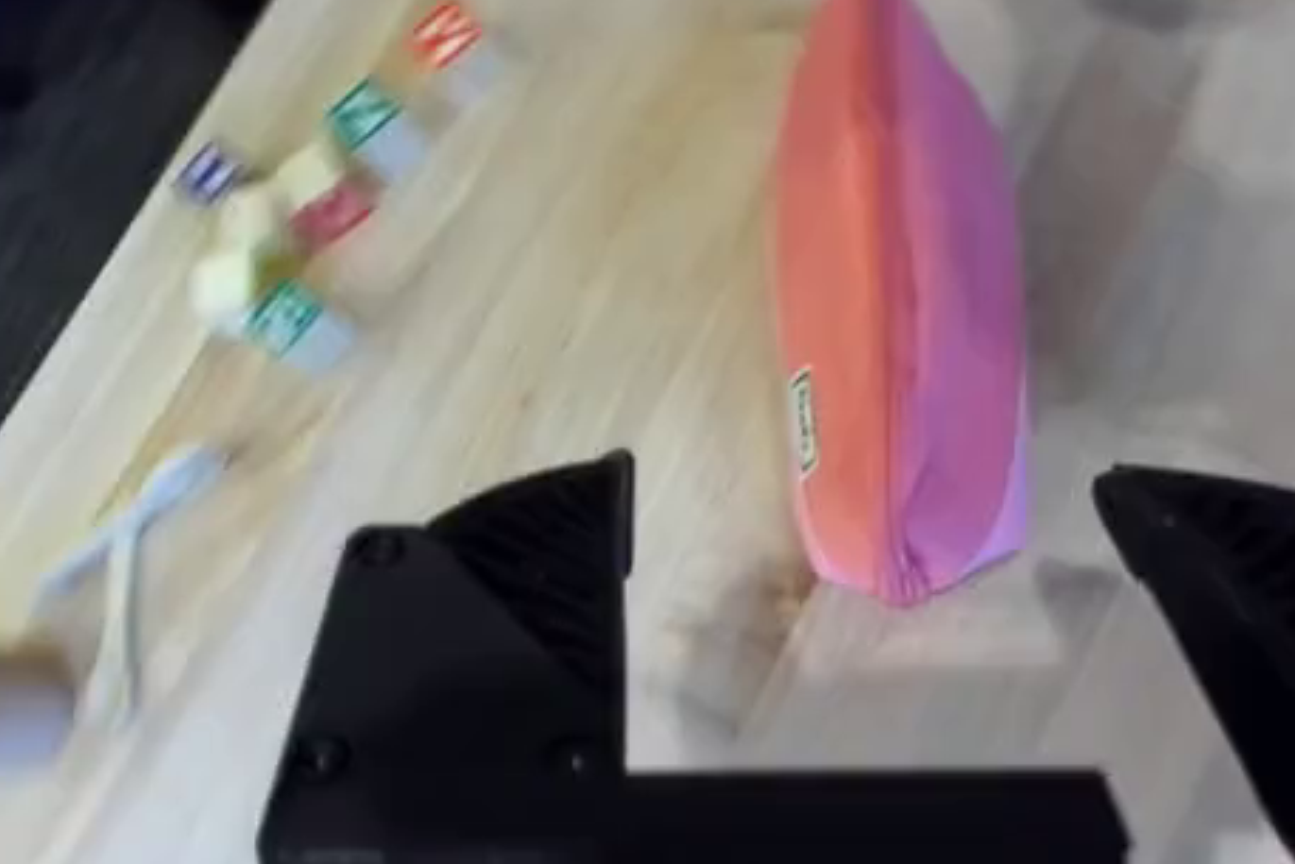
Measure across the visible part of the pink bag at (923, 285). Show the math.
Real span ~ 8.3 cm
Opposite edges: (777, 290), (1020, 282)
Apparent span = sqrt((1020 - 777)**2 + (290 - 282)**2) = 243 px
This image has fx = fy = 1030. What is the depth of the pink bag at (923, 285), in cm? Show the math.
Depth = focal length * real span / apparent span = 1030 * 8.3 / 243 = 35.2 cm
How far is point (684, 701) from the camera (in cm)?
38.9
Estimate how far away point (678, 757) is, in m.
0.385
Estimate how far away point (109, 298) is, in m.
0.540
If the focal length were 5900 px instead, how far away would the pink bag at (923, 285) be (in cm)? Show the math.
Depth = focal length * real span / apparent span = 5900 * 8.3 / 243 = 201.5 cm
